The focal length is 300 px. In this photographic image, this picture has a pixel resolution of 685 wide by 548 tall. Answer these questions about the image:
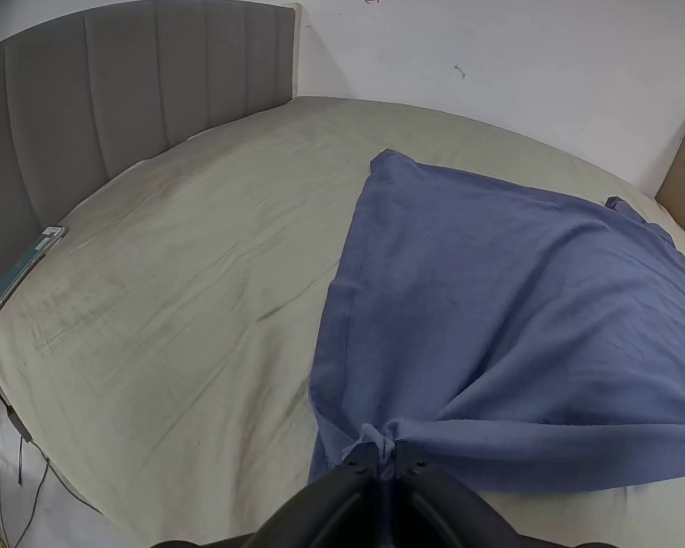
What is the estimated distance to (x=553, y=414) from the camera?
12.1 centimetres

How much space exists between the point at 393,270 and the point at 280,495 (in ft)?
0.579

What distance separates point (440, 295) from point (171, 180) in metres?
0.415

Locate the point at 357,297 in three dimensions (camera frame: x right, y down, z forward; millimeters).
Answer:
(10, 16, 209)

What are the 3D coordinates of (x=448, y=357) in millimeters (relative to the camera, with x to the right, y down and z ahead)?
(64, 50, 167)

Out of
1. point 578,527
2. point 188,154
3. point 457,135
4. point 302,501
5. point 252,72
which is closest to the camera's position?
point 302,501

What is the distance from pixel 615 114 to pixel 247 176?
120.6cm

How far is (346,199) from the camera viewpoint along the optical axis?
336 millimetres

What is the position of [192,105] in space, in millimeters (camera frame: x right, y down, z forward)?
(-357, -400, 582)

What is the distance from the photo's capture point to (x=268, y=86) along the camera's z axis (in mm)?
832

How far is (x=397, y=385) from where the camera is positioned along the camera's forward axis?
15.4 cm

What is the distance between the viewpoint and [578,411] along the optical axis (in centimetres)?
11.9

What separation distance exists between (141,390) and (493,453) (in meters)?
0.204

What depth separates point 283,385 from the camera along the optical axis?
160mm

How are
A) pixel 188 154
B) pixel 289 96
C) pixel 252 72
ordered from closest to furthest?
pixel 188 154
pixel 252 72
pixel 289 96

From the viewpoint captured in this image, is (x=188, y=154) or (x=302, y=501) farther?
(x=188, y=154)

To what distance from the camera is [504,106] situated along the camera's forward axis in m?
0.840

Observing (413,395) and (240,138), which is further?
(240,138)

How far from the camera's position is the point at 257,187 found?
1.179 feet

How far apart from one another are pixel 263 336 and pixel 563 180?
0.668m

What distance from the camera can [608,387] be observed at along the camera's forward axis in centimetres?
12.5

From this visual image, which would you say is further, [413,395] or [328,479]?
[413,395]

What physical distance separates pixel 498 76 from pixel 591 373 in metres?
1.055
